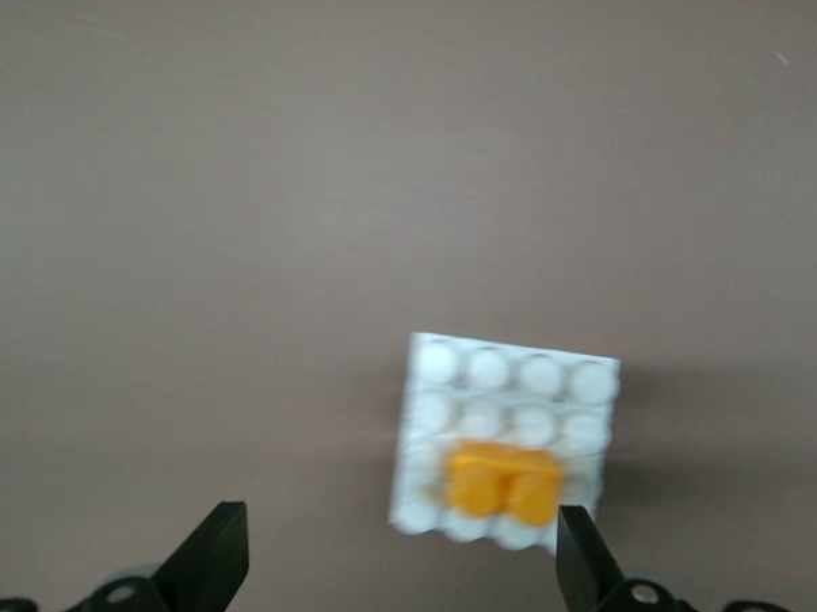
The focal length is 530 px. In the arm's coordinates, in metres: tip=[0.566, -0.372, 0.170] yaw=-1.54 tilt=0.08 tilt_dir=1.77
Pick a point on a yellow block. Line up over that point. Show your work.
Yellow block: at (504, 481)
Spot straight below the gripper: (441, 390)
Offset right in the picture ≈ 0.038 m
Offset up in the picture ≈ -0.046 m
Picture right, in the arm's axes = (cos(yaw), sin(yaw)) = (cos(-1.54), sin(-1.54)) = (0.031, -1.000)
Picture up, in the arm's axes = (-sin(yaw), cos(yaw)) = (1.000, 0.031)
Move = offset right * picture right + offset up * picture up = 0.038 * (0.031, -1.000) + (-0.046) * (1.000, 0.031) = (-0.045, -0.039) m
Target = tip + move = (0.566, -0.372) + (-0.045, -0.039) = (0.521, -0.411) m
Length of the move = sqrt((-0.045)^2 + (-0.039)^2) = 0.060 m
Lined up already (within 0.02 m)? 0.060 >= 0.02, so no
